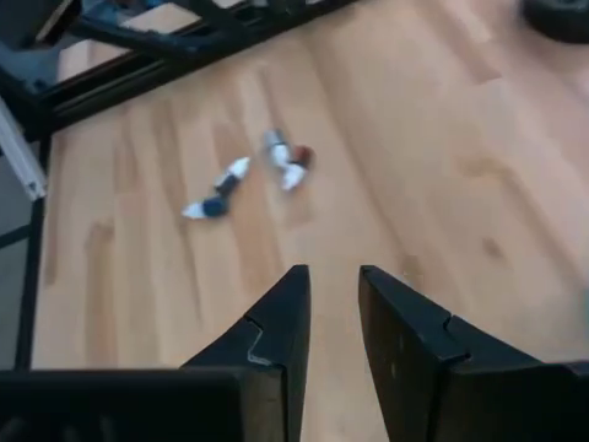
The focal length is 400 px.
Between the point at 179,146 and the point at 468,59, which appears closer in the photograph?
the point at 468,59

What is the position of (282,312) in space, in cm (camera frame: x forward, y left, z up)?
(7.7, 0.2, -1.8)

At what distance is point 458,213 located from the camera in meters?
0.34

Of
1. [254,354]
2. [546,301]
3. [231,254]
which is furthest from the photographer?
[231,254]

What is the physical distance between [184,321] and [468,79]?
370mm

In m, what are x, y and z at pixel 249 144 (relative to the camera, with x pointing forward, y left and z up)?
(0.450, 0.050, 0.087)

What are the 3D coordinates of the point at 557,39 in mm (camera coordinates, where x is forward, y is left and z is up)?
(393, -267, 183)

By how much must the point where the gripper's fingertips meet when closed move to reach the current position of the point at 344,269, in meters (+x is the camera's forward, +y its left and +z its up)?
(0.242, -0.031, -0.024)

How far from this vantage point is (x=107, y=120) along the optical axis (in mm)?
544

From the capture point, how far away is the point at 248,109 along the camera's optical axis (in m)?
0.48

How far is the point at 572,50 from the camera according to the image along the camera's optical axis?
1.257 feet

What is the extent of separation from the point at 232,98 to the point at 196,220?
16.8cm

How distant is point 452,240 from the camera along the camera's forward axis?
1.097 feet

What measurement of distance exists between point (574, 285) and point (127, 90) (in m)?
0.56

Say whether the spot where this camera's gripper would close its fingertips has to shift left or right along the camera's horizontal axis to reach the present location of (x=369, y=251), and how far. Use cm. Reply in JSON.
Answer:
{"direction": "right", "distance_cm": 5.4}

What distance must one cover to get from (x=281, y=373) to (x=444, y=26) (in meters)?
0.49

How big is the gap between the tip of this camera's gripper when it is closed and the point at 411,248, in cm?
24.9

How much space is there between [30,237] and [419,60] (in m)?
0.50

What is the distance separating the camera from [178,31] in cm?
55.6

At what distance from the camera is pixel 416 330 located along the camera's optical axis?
0.07 meters

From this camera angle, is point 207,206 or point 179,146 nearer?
point 207,206

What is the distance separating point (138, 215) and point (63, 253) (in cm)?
9.8

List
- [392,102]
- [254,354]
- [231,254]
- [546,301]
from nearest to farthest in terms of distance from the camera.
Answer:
[254,354], [546,301], [231,254], [392,102]

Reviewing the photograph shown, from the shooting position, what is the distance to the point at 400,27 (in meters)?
0.47

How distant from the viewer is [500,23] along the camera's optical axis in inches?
16.72

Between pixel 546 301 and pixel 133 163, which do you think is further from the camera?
pixel 133 163

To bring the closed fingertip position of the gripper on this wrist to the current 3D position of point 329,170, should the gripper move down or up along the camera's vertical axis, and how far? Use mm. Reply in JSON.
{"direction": "up", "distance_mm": 70}
